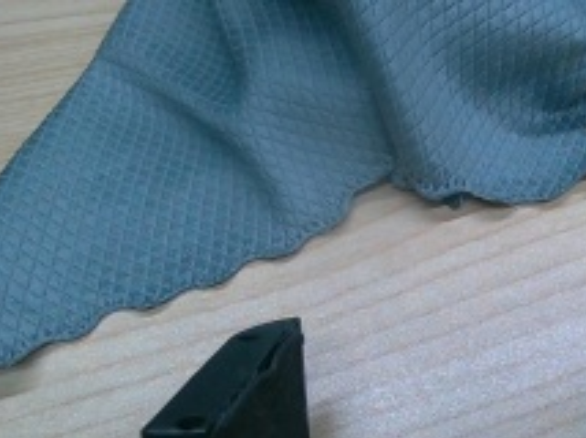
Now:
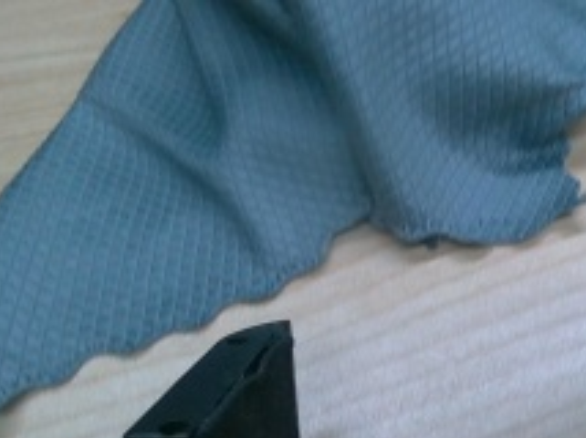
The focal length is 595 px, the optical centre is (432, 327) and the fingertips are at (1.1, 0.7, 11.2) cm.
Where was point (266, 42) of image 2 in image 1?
out of view
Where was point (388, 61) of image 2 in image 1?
[413, 13]
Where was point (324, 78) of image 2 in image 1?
[347, 30]
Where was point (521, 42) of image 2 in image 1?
out of view
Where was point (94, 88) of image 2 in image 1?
[112, 48]
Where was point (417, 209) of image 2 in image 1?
[440, 166]
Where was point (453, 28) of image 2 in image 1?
out of view
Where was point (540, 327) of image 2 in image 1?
[566, 286]
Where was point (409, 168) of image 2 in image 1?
[432, 125]
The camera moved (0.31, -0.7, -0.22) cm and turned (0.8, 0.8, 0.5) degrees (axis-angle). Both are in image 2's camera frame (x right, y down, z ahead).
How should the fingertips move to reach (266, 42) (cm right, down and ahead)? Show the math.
In image 1: out of view, so can't triangulate
Depth by eye ≈ 13.6 cm
Right of the camera = (x - centre x) * depth / focal length = (266 - 432) * 13.6 / 595 = -3.8 cm
Down from the camera = (y - centre y) * depth / focal length = (42 - 327) * 13.6 / 595 = -6.5 cm
Offset = (right, down, depth) - fingertips = (-3.8, -6.5, 13.6) - (1.1, 0.7, 11.2) = (-4.9, -7.2, 2.4) cm
Is that point where the fingertips would close? no
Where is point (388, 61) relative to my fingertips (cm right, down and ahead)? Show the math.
In image 1: (413, 13)
Lens distortion: small
With the camera's turn undone = (413, 13) rotated by (-0.8, -0.8, -0.5) degrees = (402, 24)
Parallax in y = 24 - 61 = -37 px
Pixels from centre = 24 - 327 = -303 px
Depth = (focal length * move down - pixels from centre * move ahead) / parallax = (595 * (-0.7) - (-303) * (-0.22)) / (-37) = (-416.5 - 66.66) / (-37) = -483.16 / (-37) = 13.1 cm
Right of the camera = (x - centre x) * depth / focal length = (388 - 432) * 13.1 / 595 = -1.0 cm
Down from the camera = (y - centre y) * depth / focal length = (61 - 327) * 13.1 / 595 = -5.9 cm
Offset = (right, down, depth) - fingertips = (-1.0, -5.9, 13.1) - (1.1, 0.7, 11.2) = (-2.1, -6.6, 1.9) cm
Is that point where the fingertips would close? no
